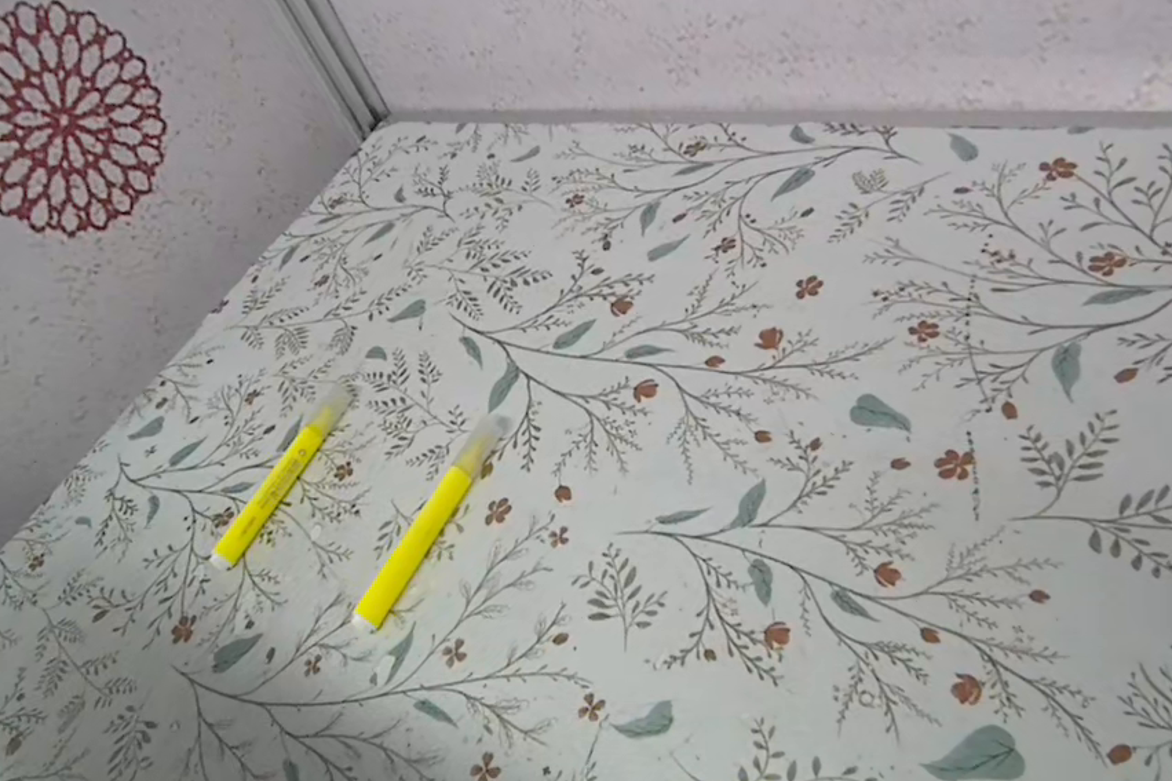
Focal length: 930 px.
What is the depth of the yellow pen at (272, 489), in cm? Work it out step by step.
Actual size ~ 13.9 cm
Edges: (220, 567), (346, 381)
Size in pixels = sqrt((346 - 220)**2 + (567 - 381)**2) = 225 px
Depth = focal length * actual size / size in pixels = 930 * 13.9 / 225 = 57.5 cm
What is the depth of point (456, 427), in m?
0.570
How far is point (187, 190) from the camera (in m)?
0.838
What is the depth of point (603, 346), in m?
0.564
